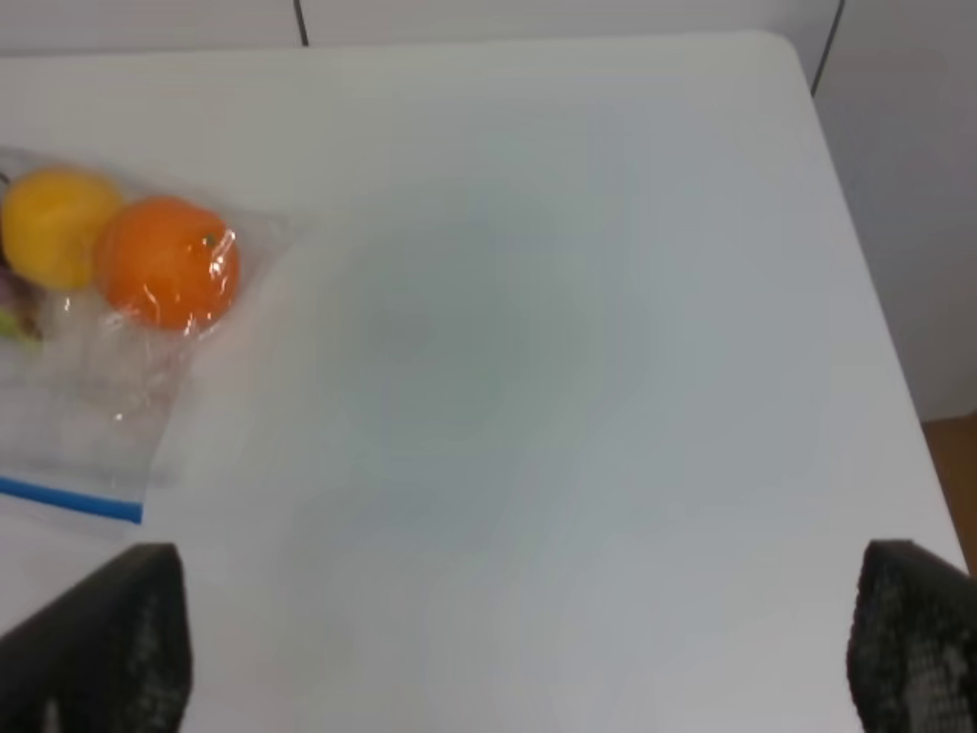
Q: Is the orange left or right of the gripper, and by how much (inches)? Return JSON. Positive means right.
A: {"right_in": -6.8}
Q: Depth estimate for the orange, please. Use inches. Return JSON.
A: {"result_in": 19.7}
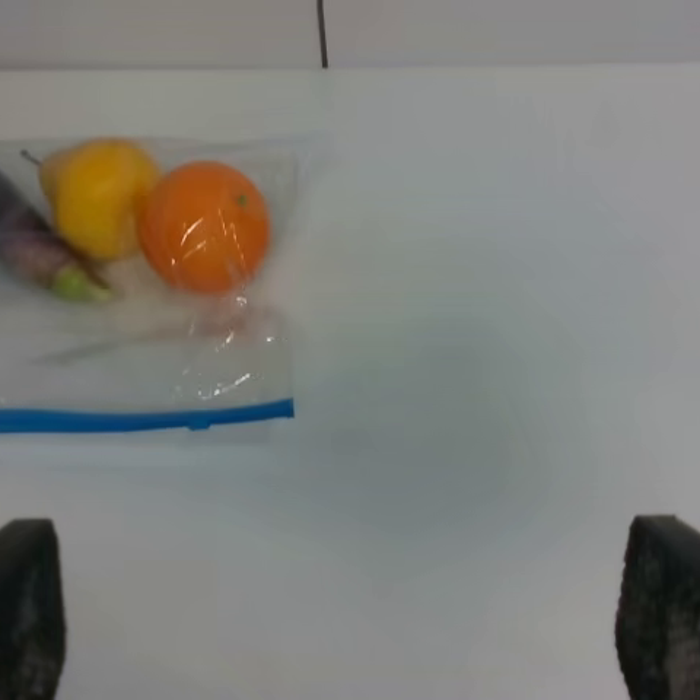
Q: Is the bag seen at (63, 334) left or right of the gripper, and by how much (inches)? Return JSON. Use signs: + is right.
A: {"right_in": -5.8}
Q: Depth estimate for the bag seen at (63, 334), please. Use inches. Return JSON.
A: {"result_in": 20.6}
